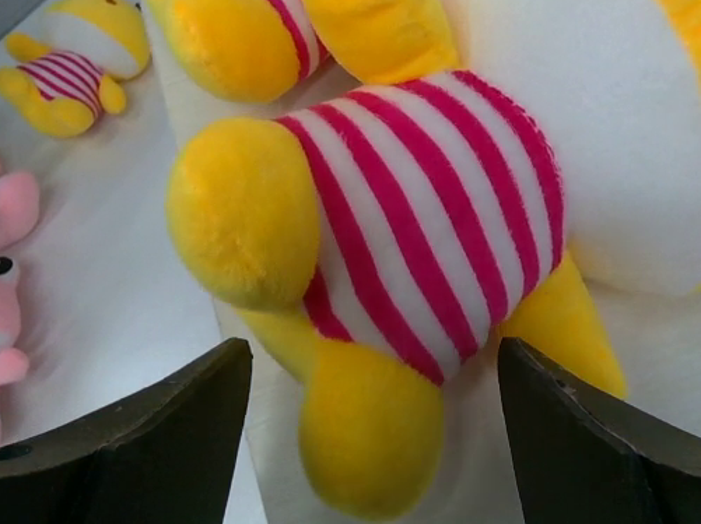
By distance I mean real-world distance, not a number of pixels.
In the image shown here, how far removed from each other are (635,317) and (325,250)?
11.3 centimetres

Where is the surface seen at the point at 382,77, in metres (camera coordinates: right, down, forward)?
(0.009, -0.049, 0.146)

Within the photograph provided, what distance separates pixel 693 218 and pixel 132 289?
537 mm

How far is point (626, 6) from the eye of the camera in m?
0.12

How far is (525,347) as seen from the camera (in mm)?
130

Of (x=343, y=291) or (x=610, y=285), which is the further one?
(x=610, y=285)

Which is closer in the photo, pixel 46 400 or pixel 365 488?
pixel 365 488

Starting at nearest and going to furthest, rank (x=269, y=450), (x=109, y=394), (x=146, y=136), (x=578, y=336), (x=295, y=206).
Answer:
(x=295, y=206), (x=578, y=336), (x=269, y=450), (x=109, y=394), (x=146, y=136)

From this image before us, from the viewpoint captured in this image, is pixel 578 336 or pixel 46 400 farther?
pixel 46 400

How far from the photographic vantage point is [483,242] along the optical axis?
0.407 ft

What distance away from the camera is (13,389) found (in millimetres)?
541

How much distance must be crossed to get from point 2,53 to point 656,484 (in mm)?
844

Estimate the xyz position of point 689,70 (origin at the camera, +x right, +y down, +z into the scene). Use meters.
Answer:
(0.075, -0.042, 0.116)

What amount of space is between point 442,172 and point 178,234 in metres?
0.06

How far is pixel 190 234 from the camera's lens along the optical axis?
4.20 inches

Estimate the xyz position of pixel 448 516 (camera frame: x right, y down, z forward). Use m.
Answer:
(0.028, 0.074, 0.155)

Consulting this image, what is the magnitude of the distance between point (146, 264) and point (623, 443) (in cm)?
56.2

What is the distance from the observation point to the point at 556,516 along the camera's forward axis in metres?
0.10

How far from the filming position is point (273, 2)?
168 mm

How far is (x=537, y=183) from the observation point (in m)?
0.13

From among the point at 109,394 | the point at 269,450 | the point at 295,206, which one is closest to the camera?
the point at 295,206

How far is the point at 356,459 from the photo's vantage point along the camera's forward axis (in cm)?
11.6

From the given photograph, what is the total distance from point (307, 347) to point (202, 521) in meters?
0.04
